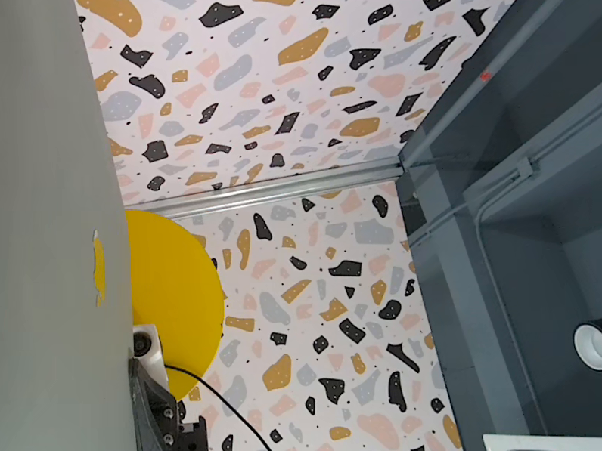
Query: Which is at a greater distance from the camera, point (x=153, y=235) or point (x=197, y=214)?
Result: point (x=197, y=214)
Query: Which is at a greater distance from the camera, point (x=234, y=7) or point (x=281, y=88)?
Result: point (x=281, y=88)
Query: Which is at a greater distance from the camera, point (x=339, y=41) or point (x=333, y=193)?
Result: point (x=333, y=193)
Query: What's the depth to point (x=384, y=54) (centimeters)? Round it. Just the number.
Result: 66
Query: Determine the distance from point (x=384, y=54) to point (x=153, y=235). Give it in centimeters. Round it. Just the number.
Result: 36
